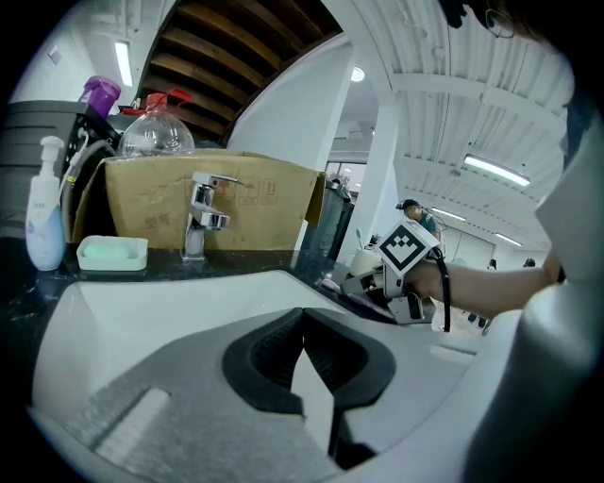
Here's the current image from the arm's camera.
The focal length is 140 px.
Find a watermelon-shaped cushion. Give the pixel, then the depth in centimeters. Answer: I can't answer that: there isn't a watermelon-shaped cushion in the photo.
